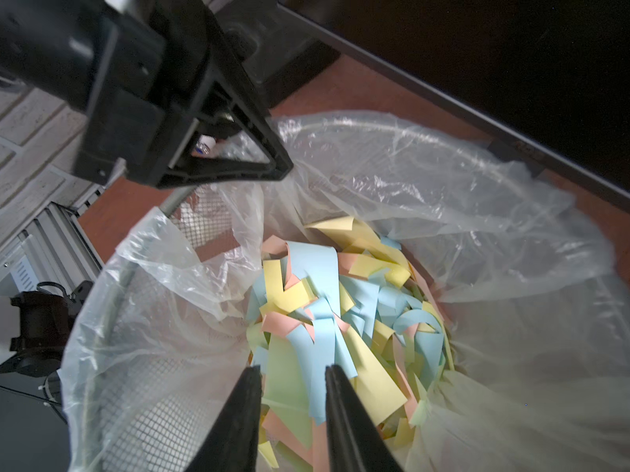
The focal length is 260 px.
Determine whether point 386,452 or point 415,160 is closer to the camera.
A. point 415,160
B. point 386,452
B
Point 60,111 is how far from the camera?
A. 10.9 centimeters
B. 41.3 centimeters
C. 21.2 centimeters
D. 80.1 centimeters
B
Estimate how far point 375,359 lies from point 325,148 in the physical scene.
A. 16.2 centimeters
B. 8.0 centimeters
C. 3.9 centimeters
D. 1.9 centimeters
A
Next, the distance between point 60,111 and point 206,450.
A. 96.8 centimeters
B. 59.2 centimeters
B
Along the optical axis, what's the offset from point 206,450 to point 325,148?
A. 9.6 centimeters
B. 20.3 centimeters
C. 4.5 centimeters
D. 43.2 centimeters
A
